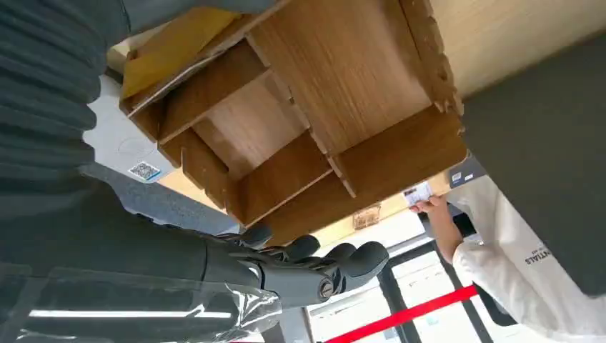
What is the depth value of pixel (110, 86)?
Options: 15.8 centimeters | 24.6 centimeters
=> 24.6 centimeters
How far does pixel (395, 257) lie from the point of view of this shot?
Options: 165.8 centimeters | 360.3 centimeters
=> 360.3 centimeters
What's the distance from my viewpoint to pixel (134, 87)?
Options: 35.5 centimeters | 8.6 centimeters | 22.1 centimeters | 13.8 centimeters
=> 22.1 centimeters
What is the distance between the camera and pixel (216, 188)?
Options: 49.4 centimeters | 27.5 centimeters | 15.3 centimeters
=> 27.5 centimeters
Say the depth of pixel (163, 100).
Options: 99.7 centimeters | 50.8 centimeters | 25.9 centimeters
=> 25.9 centimeters
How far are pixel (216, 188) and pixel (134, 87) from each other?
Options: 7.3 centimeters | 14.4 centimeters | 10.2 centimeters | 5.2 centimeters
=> 10.2 centimeters
